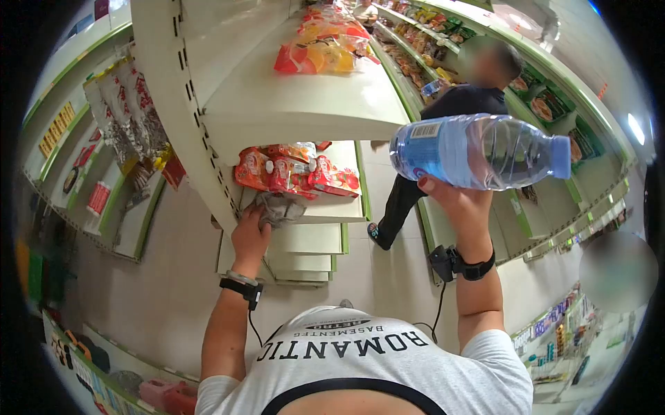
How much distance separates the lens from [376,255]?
1.559m

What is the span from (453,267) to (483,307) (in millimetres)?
110

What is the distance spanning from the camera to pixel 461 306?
31.6 centimetres

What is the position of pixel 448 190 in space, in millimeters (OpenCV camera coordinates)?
(110, -18, 189)

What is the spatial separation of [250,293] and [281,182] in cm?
26.2

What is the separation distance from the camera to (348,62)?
1.107ft

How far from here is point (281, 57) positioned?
319 millimetres

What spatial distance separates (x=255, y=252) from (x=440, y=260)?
370 millimetres

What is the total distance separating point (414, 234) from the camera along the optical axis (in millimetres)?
1719

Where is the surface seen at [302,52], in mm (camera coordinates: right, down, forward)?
(-63, -279, 303)

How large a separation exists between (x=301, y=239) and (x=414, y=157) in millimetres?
712

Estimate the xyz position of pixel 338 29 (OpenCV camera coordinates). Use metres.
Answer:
(0.002, -0.516, 0.451)

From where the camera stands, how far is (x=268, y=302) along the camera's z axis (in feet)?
4.113

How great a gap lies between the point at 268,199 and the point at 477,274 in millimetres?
476

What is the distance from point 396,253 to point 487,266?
54.80 inches

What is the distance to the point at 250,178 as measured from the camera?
0.456 metres

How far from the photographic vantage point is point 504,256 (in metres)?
1.127

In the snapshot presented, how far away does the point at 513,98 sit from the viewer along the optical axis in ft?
2.429
